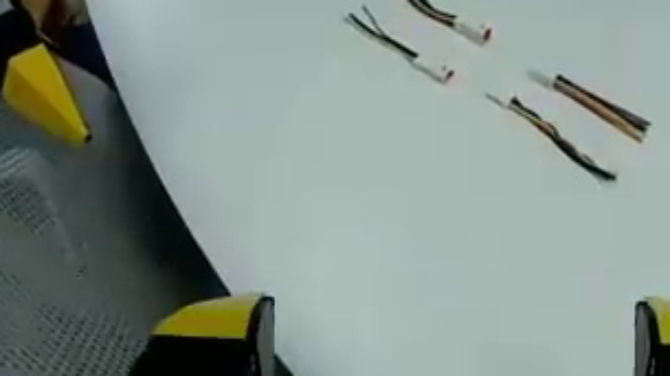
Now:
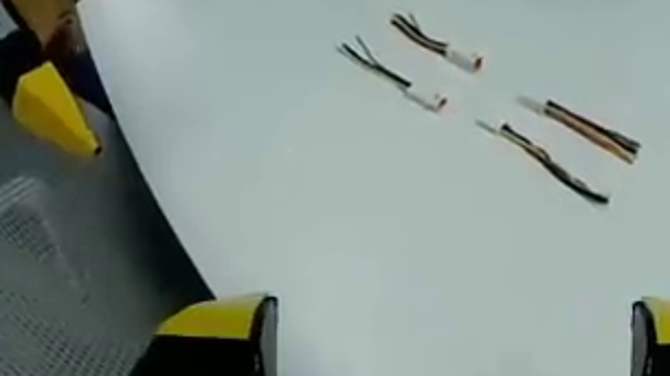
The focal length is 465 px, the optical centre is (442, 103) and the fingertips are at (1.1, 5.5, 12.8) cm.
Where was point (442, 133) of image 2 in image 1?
[449, 105]
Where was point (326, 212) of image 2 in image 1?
[330, 185]
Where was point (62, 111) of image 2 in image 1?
[53, 95]
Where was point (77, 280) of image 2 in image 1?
[74, 252]
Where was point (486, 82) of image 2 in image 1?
[495, 55]
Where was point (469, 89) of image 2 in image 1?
[477, 61]
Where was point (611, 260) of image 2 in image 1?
[618, 241]
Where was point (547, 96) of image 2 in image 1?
[556, 71]
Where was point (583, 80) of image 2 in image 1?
[594, 57]
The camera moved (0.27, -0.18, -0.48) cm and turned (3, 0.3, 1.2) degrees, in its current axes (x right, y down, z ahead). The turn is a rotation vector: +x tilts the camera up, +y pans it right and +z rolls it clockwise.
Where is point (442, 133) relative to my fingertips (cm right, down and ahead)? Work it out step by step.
Match in image 1: (449, 105)
Lens distortion: small
Without the rotation = (449, 105) rotated by (-3, -0.3, -1.2) degrees = (447, 129)
Shift in x = 447 − 442 = 5 px, too small to triangulate
Depth ≈ 28.3 cm
Right of the camera = (x − centre x) × depth / focal length = (442 − 442) × 28.3 / 465 = 0.0 cm
Down from the camera = (y − centre y) × depth / focal length = (133 − 103) × 28.3 / 465 = 1.8 cm
Offset = (right, down, depth) − fingertips = (0.0, 1.8, 28.3) − (1.1, 5.5, 12.8) = (-1.1, -3.7, 15.5) cm
Is that point where the fingertips would close? no
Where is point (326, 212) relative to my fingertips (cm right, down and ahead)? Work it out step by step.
Match in image 1: (330, 185)
Lens distortion: small
Without the rotation = (330, 185) rotated by (-3, -0.3, -1.2) degrees = (328, 213)
Shift in x = 328 − 326 = 2 px, too small to triangulate
Depth ≈ 23.9 cm
Right of the camera ≈ -6.2 cm
Down from the camera ≈ 5.8 cm
Offset = (right, down, depth) − fingertips = (-6.2, 5.8, 23.9) − (1.1, 5.5, 12.8) = (-7.3, 0.3, 11.1) cm
Is that point where the fingertips would close? no
